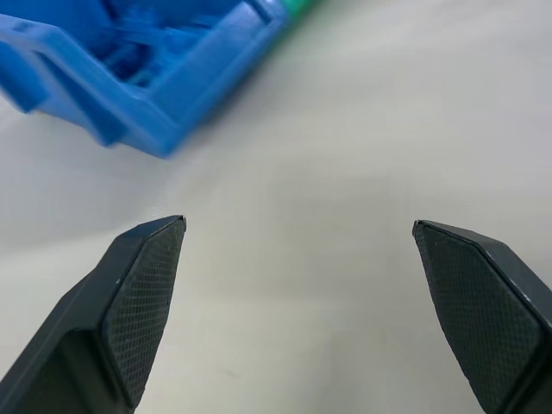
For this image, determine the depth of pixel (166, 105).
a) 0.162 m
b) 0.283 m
a)

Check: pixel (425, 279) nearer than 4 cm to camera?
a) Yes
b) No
b)

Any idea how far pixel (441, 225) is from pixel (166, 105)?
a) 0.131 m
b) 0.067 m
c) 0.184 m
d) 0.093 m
a)

